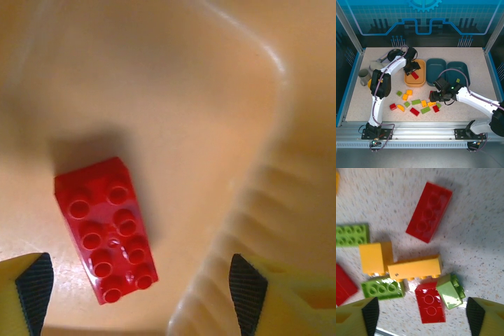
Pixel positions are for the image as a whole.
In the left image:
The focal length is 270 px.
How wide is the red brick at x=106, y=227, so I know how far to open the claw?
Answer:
The red brick at x=106, y=227: about 1.2 in.
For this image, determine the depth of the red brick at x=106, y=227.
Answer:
Roughly 4.6 in from the viewpoint.
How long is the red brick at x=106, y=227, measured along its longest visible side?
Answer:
Estimated 2.5 in.
